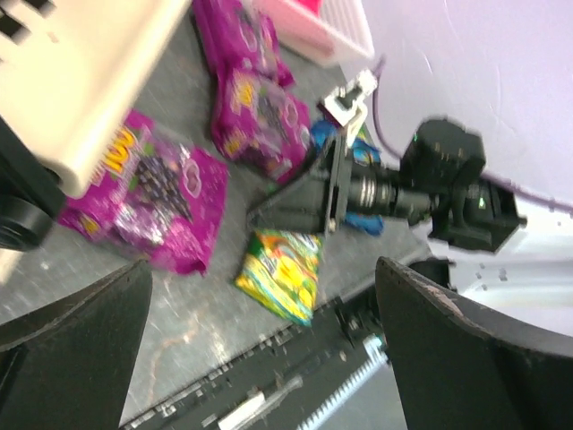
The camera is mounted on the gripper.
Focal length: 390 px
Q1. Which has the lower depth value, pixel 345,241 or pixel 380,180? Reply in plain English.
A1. Of pixel 345,241 and pixel 380,180, the shallower in depth is pixel 380,180.

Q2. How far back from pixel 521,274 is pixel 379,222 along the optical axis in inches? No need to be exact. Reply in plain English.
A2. Pixel 379,222 is more remote from the camera than pixel 521,274 by 8 in.

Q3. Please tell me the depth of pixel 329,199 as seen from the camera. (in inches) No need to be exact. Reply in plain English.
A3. Looking through the camera, pixel 329,199 is about 15 in away.

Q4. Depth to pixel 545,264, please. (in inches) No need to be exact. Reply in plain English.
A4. The camera is separated from pixel 545,264 by 20 in.

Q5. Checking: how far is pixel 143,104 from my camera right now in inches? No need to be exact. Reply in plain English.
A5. Pixel 143,104 appears at a camera distance of 19 in.

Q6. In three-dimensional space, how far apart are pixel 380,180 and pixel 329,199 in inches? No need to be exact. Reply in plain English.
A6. The straight-line distance between pixel 380,180 and pixel 329,199 is 3 in.

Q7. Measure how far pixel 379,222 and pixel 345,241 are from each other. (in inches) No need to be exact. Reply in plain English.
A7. The 3D distance between pixel 379,222 and pixel 345,241 comes to 3 in.

